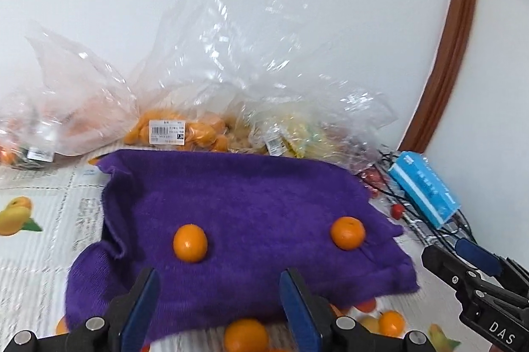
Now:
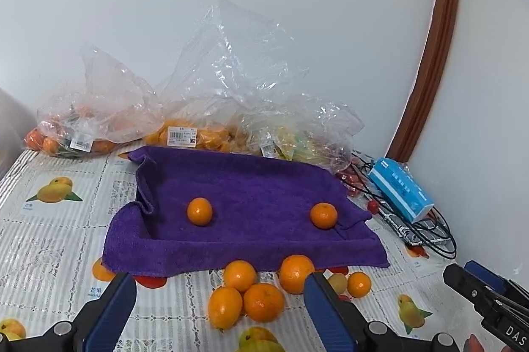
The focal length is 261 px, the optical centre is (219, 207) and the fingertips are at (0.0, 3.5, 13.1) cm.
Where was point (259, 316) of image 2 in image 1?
out of view
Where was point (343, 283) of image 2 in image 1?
[375, 325]
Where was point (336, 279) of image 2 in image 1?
[367, 321]
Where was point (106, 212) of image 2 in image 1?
[70, 248]
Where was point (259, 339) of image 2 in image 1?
out of view
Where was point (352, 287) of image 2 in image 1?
[383, 329]
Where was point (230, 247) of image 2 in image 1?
[233, 291]
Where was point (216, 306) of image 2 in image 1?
out of view
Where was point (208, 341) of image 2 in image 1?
out of view
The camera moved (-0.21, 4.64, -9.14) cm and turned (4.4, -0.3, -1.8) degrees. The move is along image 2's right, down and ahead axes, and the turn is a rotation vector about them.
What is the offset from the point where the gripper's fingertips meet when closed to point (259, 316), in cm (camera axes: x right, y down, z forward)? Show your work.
In image 1: out of view, so can't triangulate
Depth by eye ≈ 23.0 cm
Right of the camera ≈ 3.8 cm
Down from the camera ≈ 10.4 cm
Offset = (right, down, depth) − fingertips = (3.8, 10.4, 23.0) − (0.0, 3.5, 13.1) = (3.8, 6.9, 9.9) cm
Between the fingers? no
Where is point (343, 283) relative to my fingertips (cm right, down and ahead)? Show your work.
In image 1: (375, 325)
Lens distortion: too large to triangulate
Depth by eye ≈ 27.9 cm
Right of the camera ≈ 14.9 cm
Down from the camera ≈ 9.2 cm
Offset = (right, down, depth) − fingertips = (14.9, 9.2, 27.9) − (0.0, 3.5, 13.1) = (14.9, 5.7, 14.8) cm
Between the fingers? no
